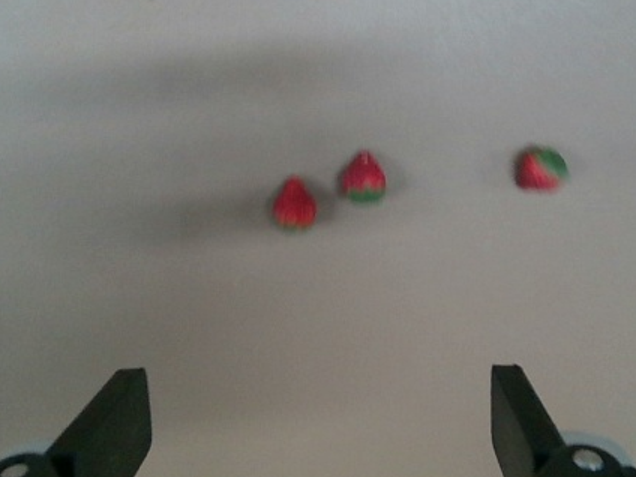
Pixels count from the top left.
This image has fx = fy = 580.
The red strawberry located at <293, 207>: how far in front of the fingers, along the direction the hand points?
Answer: 10.1 inches
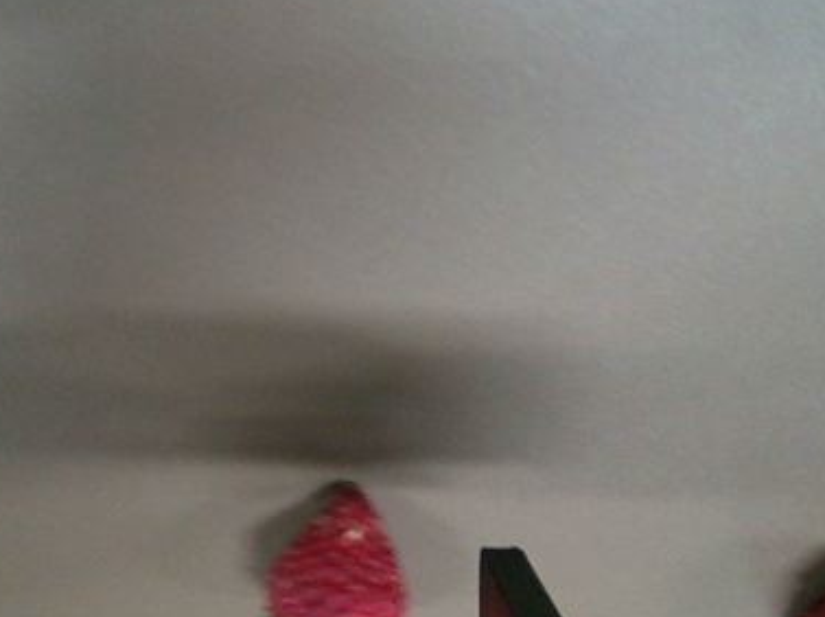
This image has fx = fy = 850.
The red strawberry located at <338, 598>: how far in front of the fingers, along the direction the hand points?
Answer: 0.6 inches
